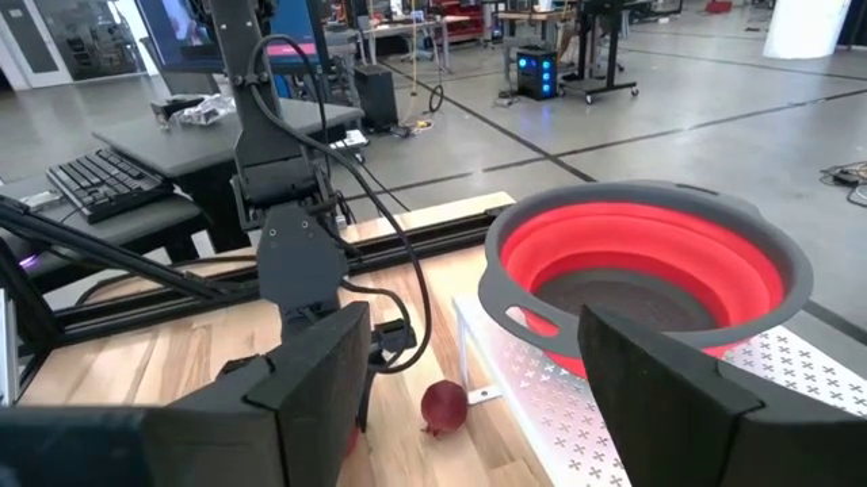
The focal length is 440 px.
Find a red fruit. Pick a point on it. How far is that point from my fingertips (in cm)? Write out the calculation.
Where the fingertips would meet: at (475, 318), depth ≈ 10.9 cm
Red fruit: at (443, 399), depth ≈ 42.6 cm
Forward = object depth − fingertip depth = 42.6 − 10.9 = 31.7 cm
Right of the fingertips ≈ -0.1 cm
Down from the fingertips ≈ 13.3 cm
Total distance = √(forward² + right² + down²) = √(31.7² + (-0.1)² + 13.3²) = 34.4 cm
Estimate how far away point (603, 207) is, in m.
0.387
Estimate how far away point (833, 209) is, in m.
2.330
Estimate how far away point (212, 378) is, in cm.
54.1
